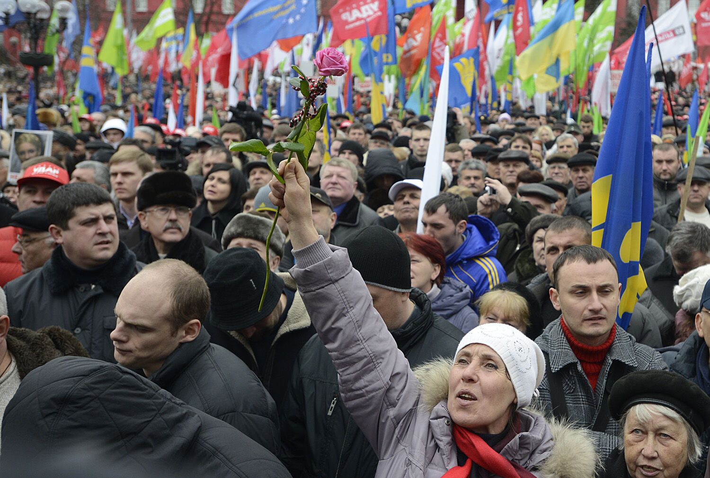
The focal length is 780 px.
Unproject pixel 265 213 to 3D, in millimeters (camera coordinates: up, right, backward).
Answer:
(170, -590, -5121)

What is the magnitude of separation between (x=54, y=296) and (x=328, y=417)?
1.69 m

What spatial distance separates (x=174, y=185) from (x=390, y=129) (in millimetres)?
8647

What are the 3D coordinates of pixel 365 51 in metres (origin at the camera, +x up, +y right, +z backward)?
(4.38, 0.24, -18.19)

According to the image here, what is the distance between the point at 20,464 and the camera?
1092 millimetres

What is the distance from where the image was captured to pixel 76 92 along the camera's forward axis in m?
16.9

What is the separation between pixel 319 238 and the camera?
2189 millimetres

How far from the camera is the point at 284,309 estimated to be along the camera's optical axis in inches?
135

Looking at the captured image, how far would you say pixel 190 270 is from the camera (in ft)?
9.32

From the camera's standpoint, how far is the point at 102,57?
1731 cm

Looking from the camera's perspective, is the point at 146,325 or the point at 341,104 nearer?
the point at 146,325

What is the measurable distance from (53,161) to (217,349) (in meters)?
3.77

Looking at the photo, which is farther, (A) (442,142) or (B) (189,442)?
(A) (442,142)

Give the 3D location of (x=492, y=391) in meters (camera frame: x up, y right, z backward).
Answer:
(-0.43, 0.39, -2.21)

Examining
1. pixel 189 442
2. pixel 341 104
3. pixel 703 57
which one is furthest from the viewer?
pixel 703 57

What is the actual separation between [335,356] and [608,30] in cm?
1413

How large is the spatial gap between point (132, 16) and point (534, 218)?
200ft

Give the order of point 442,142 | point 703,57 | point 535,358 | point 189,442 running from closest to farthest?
point 189,442 < point 535,358 < point 442,142 < point 703,57

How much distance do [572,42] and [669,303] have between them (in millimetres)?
8767

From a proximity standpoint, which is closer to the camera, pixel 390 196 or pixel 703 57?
pixel 390 196

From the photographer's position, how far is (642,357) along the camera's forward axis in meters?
2.93

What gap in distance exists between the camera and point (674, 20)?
43.1ft

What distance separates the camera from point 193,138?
10531 mm
